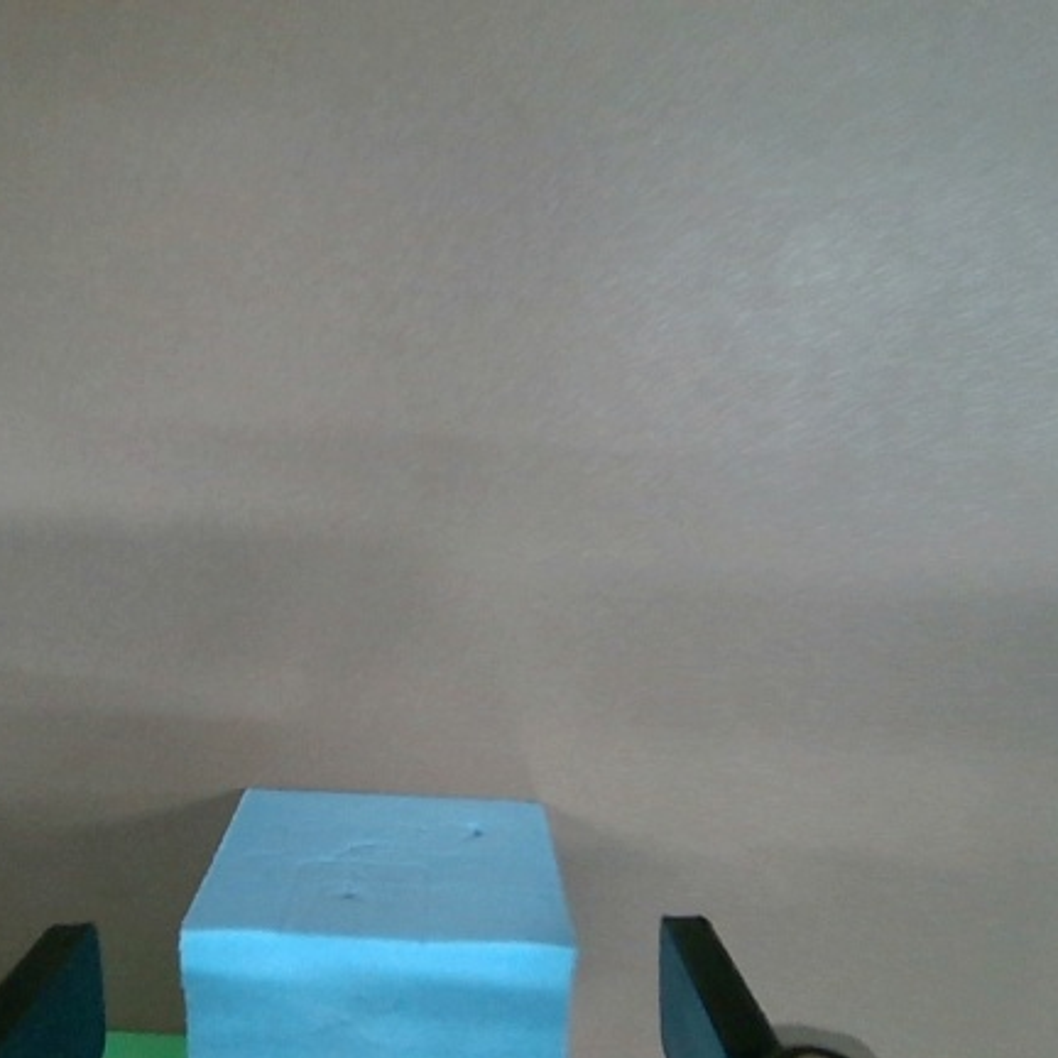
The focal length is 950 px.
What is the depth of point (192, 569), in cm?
18.5
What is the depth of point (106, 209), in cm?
17.6
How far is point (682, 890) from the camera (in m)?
0.201
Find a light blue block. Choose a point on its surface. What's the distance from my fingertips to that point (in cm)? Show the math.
Where the fingertips would meet: at (381, 936), depth ≈ 16.4 cm
Light blue block: at (380, 941), depth ≈ 13.5 cm
Ahead = object depth - fingertip depth = 13.5 - 16.4 = -2.9 cm
Right of the fingertips ≈ 0.2 cm
Down from the fingertips ≈ -1.0 cm
Distance = √(ahead² + right² + down²) = √((-2.9)² + 0.2² + (-1.0)²) = 3.1 cm
